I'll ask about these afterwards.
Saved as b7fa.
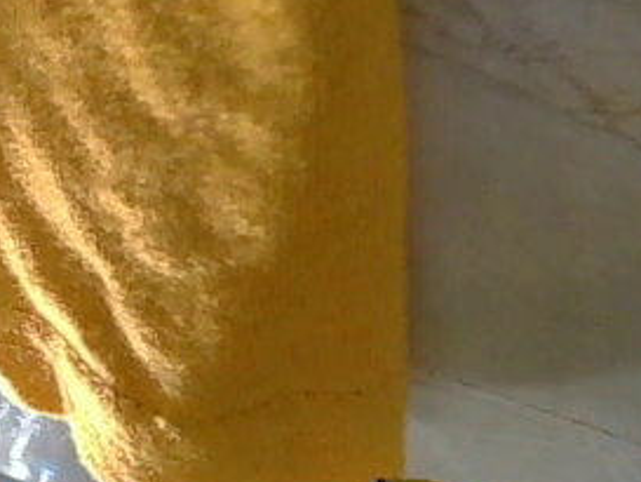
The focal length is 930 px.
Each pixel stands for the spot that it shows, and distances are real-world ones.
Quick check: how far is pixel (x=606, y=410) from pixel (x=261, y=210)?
4.5 centimetres
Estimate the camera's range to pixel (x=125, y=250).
8.8 centimetres
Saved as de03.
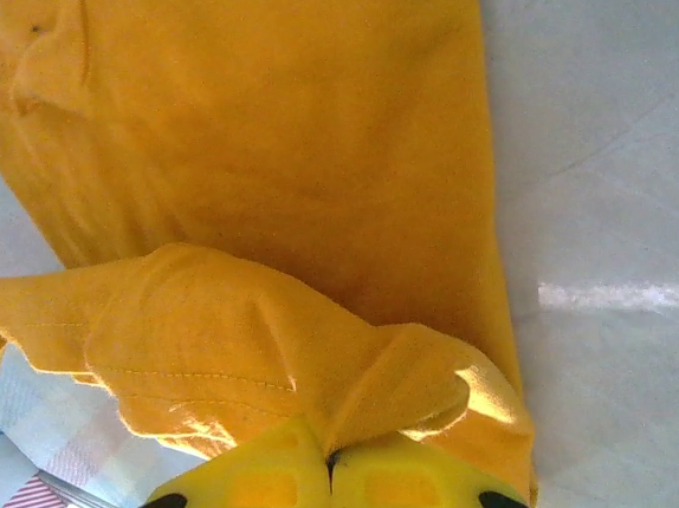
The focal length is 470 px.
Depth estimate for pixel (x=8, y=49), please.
16.0 centimetres
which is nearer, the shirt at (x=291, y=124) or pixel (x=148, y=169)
the shirt at (x=291, y=124)
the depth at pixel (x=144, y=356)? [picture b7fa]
9.6 centimetres
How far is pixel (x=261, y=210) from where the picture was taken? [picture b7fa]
8.1 centimetres
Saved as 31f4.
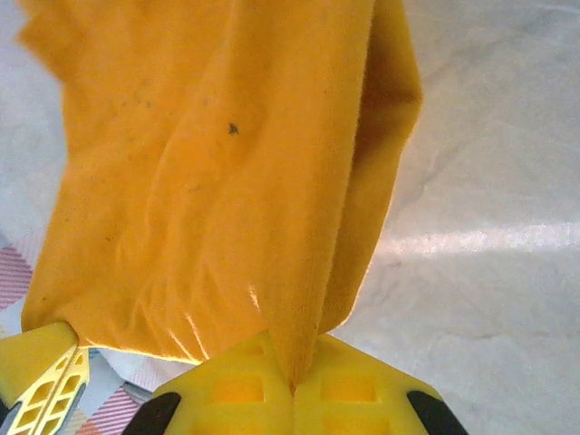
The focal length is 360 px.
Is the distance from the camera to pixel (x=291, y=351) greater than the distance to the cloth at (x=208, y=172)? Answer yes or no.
no
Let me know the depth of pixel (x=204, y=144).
15.2 centimetres
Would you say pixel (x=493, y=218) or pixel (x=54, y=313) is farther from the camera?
pixel (x=54, y=313)
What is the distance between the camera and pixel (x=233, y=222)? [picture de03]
15.5 centimetres
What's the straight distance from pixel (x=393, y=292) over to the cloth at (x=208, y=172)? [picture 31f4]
11.2 centimetres
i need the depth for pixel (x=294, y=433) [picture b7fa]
10.1 centimetres
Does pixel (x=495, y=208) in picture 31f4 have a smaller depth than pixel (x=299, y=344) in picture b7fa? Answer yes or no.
no
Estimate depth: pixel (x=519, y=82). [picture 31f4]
11.1 centimetres
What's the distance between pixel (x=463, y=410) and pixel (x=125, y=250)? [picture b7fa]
4.5 centimetres
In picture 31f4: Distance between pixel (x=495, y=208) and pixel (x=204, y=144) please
12.0 centimetres
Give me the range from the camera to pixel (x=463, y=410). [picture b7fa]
11.1 centimetres
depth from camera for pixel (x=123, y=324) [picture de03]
13.0 centimetres
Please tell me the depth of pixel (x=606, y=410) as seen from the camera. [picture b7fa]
10.2 centimetres
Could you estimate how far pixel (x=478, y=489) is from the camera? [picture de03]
6.4 centimetres
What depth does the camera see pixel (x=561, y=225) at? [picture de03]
11.5 centimetres
